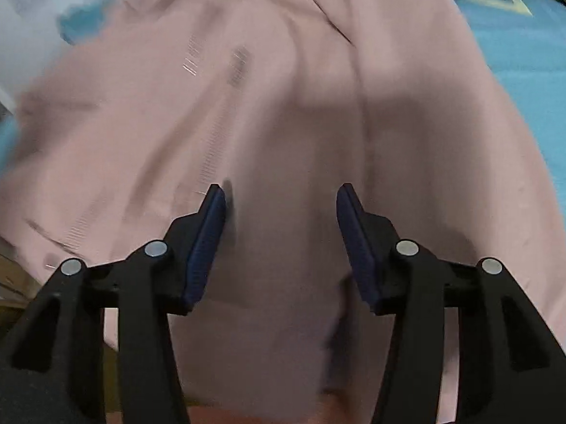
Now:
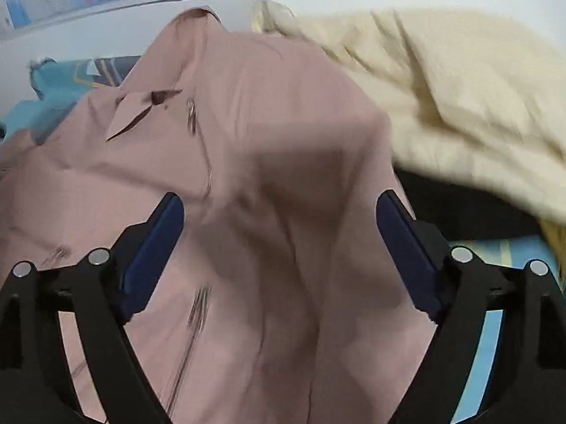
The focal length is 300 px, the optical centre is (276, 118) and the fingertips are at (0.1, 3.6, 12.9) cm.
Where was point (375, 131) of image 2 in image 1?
out of view
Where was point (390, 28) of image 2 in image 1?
out of view
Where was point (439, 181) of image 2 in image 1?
out of view
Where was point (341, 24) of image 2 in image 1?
out of view
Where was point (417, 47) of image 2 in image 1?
out of view
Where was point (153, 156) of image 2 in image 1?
[189, 15]
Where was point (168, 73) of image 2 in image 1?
out of view
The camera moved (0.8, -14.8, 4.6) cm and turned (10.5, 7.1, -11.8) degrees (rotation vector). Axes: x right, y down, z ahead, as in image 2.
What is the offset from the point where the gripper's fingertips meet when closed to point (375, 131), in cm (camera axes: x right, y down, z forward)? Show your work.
Same point in image 1: out of view, so can't triangulate
Estimated depth ≈ 20.2 cm
Right of the camera ≈ 6.9 cm
Down from the camera ≈ 0.9 cm
Offset = (right, down, depth) − fingertips = (6.9, 0.9, 20.2) − (0.1, 3.6, 12.9) = (6.8, -2.7, 7.3) cm
Is that point where the fingertips would close? no
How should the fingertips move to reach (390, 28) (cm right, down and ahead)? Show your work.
Same point in image 1: out of view, so can't triangulate
Estimated depth ≈ 23.6 cm
Right of the camera ≈ 9.8 cm
Down from the camera ≈ -7.7 cm
Offset = (right, down, depth) − fingertips = (9.8, -7.7, 23.6) − (0.1, 3.6, 12.9) = (9.7, -11.3, 10.7) cm
Is that point where the fingertips would close? no
